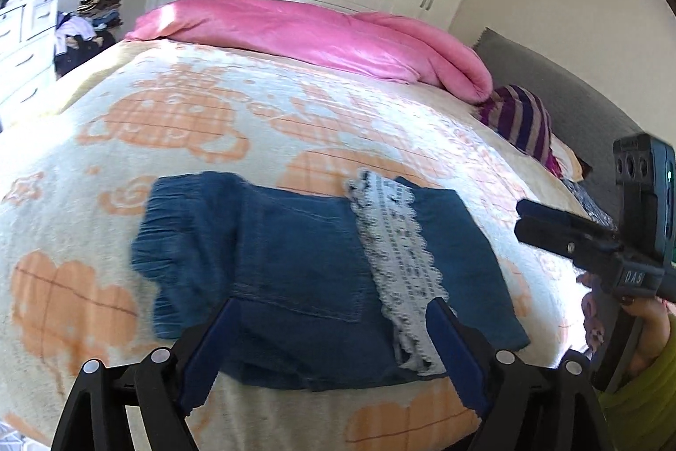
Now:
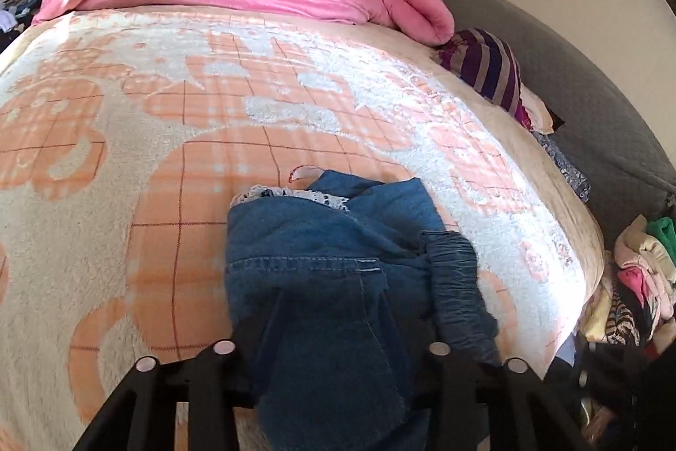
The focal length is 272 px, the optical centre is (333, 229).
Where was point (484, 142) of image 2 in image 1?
[511, 180]
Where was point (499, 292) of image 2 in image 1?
[515, 274]
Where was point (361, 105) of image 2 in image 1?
[416, 147]
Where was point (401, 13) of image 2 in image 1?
[446, 73]
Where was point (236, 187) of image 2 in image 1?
[342, 180]
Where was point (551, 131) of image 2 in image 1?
[580, 179]
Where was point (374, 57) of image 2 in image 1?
[424, 113]
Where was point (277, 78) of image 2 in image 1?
[357, 122]
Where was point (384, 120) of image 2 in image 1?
[432, 158]
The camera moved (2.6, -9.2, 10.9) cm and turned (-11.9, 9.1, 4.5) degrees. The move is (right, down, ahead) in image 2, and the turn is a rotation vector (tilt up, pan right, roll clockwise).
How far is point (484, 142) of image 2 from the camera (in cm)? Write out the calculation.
Same point in image 1: (511, 180)
Lens distortion: too large to triangulate
Depth ≈ 45.6 cm
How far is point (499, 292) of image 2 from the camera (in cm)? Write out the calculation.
Same point in image 1: (515, 274)
Lens distortion: too large to triangulate
Depth ≈ 24.1 cm
